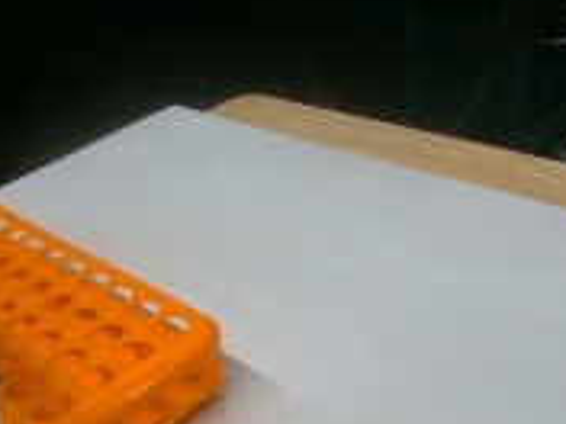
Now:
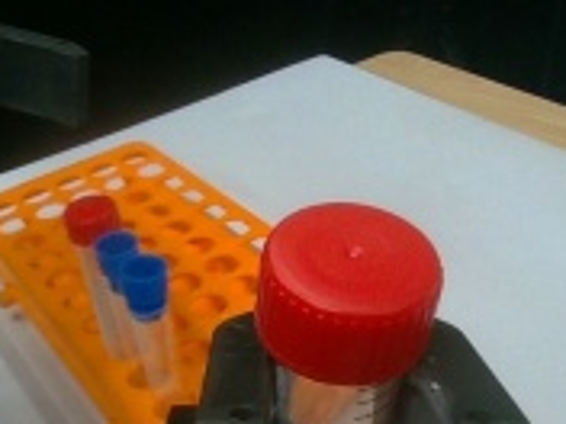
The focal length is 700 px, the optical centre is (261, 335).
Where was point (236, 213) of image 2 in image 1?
[74, 254]
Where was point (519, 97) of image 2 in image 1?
[356, 123]
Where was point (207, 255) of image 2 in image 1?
[44, 296]
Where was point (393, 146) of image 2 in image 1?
[238, 179]
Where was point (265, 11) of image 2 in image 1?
[136, 75]
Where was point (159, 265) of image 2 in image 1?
out of view
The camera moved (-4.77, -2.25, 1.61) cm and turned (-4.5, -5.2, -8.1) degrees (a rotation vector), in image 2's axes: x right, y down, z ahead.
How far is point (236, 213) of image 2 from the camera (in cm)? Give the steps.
Same point in image 1: (74, 254)
Lens distortion: small
Corrected for the turn = (74, 254) rotated by (4.5, 5.2, 8.1) degrees = (155, 179)
Parallax in x = 155 - 236 = -81 px
Pixels from centre = 155 - 261 = -106 px
Depth = (focal length × move right - pixels from centre × move ahead) / parallax = (700 × (-4.77) - (-106) × 1.61) / (-81) = (-3339 - (-170.66)) / (-81) = -3168.34 / (-81) = 39.1 cm
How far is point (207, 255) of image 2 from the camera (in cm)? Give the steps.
Same point in image 1: (44, 296)
Lens distortion: small
Corrected for the turn = (44, 296) rotated by (4.5, 5.2, 8.1) degrees = (121, 217)
Parallax in x = 121 - 207 = -86 px
Pixels from centre = 121 - 261 = -140 px
Depth = (focal length × move right - pixels from centre × move ahead) / parallax = (700 × (-4.77) - (-140) × 1.61) / (-86) = (-3339 - (-225.4)) / (-86) = -3113.6 / (-86) = 36.2 cm
